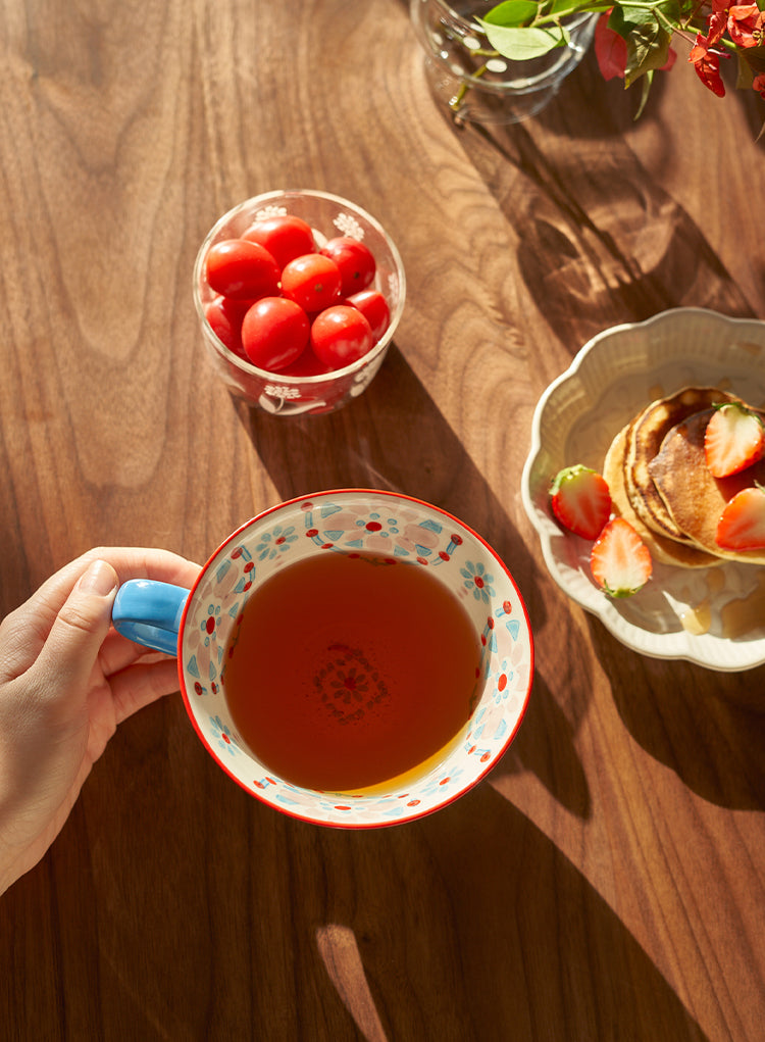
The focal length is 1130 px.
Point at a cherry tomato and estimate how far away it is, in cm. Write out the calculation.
Pixel: (274, 333)
Edge pixels: (263, 367), (286, 297)
Apparent span = sqrt((286 - 263)^2 + (367 - 297)^2) = 74 px
Real span ≈ 2.8 cm
Distance from the camera = focal length * real span / apparent span = 1130 * 2.8 / 74 = 42.8 cm
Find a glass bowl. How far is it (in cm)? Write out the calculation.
Pixel: (323, 230)
Edge pixels: (285, 414), (321, 192)
Apparent span = sqrt((321 - 285)^2 + (414 - 192)^2) = 225 px
Real span ≈ 9.1 cm
Distance from the camera = focal length * real span / apparent span = 1130 * 9.1 / 225 = 45.7 cm
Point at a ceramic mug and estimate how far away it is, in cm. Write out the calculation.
Pixel: (318, 536)
Edge pixels: (115, 604), (530, 671)
Apparent span = sqrt((530 - 115)^2 + (671 - 604)^2) = 420 px
Real span ≈ 14.6 cm
Distance from the camera = focal length * real span / apparent span = 1130 * 14.6 / 420 = 39.3 cm
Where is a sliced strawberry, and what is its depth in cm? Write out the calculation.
Pixel: (620, 559)
Edge pixels: (615, 517), (624, 596)
Apparent span = sqrt((624 - 615)^2 + (596 - 517)^2) = 80 px
Real span ≈ 3.1 cm
Distance from the camera = focal length * real span / apparent span = 1130 * 3.1 / 80 = 43.8 cm
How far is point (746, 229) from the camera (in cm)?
50.8
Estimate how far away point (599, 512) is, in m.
0.453
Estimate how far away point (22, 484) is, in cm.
46.3
